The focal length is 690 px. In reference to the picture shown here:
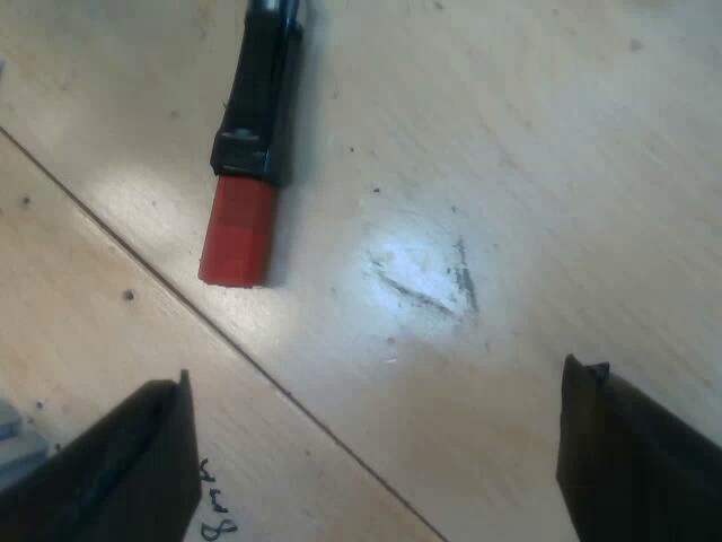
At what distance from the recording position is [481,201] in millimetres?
296

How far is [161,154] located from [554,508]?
0.235 meters

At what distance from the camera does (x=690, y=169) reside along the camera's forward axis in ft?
0.924

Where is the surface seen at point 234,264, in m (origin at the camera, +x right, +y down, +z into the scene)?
(-0.057, -0.008, 0.287)

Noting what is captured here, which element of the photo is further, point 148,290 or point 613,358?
point 148,290

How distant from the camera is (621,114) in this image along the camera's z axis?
11.30 inches

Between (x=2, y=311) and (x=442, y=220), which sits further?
(x=2, y=311)

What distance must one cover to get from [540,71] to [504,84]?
0.051 ft

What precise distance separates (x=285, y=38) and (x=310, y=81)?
0.93 inches

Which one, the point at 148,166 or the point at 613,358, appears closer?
the point at 613,358

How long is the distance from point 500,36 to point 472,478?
18.9 centimetres

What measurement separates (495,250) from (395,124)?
0.232 feet

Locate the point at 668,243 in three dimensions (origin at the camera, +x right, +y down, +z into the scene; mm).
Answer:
(121, -16, 282)

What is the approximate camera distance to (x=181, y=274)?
320 mm

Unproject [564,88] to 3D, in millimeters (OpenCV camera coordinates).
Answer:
(81, -82, 291)

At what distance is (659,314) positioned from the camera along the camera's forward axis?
28.2cm

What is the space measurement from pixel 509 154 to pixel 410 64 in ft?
0.194

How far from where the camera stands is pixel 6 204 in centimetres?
33.7

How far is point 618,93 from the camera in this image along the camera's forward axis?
0.287m

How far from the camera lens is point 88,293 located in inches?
12.88

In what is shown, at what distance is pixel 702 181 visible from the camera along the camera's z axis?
28.1 centimetres
